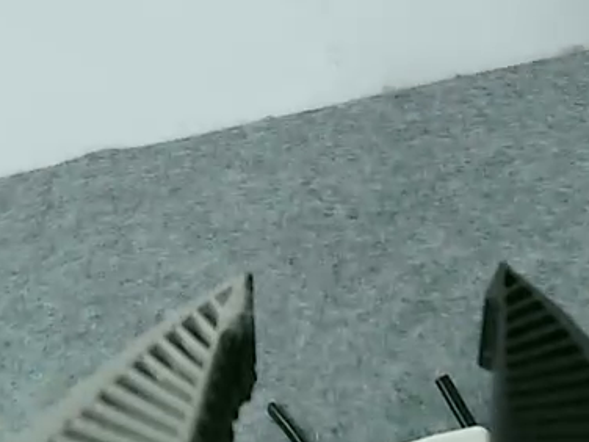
Input: What's the range from the camera to the surface at <235, 264>?
[A] 35 centimetres
[B] 22 centimetres
Output: A
Input: Work out how much farther the surface at <38, 248> lies from the camera than the surface at <105, 334> does.
[A] 5 centimetres
[B] 3 centimetres
Output: A
Input: How far does the camera sit from the surface at <323, 52>?
[A] 73 centimetres
[B] 42 centimetres
Output: B
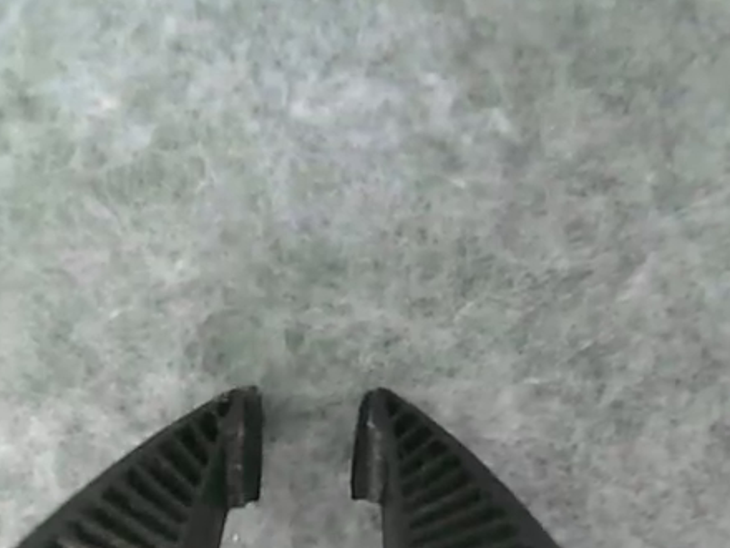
Input: What's the range from the camera to the bench at <304, 143>?
[A] 16 centimetres
[B] 8 centimetres
[C] 11 centimetres
Output: C
Input: How far does the camera sit from the surface at <430, 141>?
[A] 25 centimetres
[B] 118 centimetres
[C] 12 centimetres
[D] 55 centimetres
Output: C
